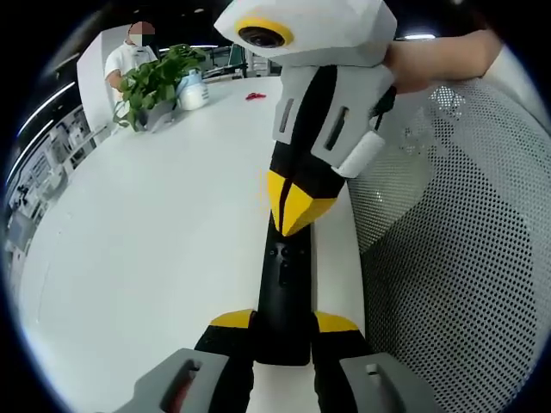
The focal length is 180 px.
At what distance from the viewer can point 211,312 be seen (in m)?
0.136

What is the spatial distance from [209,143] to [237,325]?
33.1cm

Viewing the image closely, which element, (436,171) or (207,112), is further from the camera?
(207,112)

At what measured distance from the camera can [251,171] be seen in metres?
0.256

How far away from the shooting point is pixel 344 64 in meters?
0.069

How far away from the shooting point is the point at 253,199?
0.221m

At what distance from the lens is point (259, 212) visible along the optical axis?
0.681 feet

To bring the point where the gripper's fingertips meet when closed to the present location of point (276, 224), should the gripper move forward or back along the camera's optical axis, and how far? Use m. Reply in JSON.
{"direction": "forward", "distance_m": 0.043}

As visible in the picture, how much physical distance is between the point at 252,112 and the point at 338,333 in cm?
48.8

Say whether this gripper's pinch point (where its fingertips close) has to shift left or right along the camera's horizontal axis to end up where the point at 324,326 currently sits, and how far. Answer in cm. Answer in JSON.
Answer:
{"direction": "right", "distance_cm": 2.4}

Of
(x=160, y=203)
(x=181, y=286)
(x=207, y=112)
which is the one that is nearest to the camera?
(x=181, y=286)

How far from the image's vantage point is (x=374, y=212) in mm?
192

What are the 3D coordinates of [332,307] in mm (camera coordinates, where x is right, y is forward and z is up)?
(43, 140, -81)

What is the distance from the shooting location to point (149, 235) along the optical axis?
18.5 cm

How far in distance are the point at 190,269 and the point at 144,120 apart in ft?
1.687

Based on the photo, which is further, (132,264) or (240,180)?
(240,180)

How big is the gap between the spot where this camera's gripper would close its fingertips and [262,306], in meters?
0.032

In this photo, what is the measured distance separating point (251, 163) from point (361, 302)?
234 mm

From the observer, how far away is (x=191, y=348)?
11.2 centimetres

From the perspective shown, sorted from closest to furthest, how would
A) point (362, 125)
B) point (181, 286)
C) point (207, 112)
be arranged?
1. point (362, 125)
2. point (181, 286)
3. point (207, 112)

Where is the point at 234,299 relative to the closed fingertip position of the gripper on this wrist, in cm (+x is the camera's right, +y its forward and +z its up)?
(-4.0, 2.1, -2.5)

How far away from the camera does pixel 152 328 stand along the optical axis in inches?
4.58

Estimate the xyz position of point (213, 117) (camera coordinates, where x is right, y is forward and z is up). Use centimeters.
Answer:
(-18.6, 41.5, 26.3)

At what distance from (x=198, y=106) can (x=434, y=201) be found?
68.2 cm

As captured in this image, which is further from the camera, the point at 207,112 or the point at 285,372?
the point at 207,112

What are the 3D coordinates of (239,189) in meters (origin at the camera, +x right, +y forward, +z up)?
(-0.057, 0.232, 0.033)

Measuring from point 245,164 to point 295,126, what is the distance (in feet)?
0.522
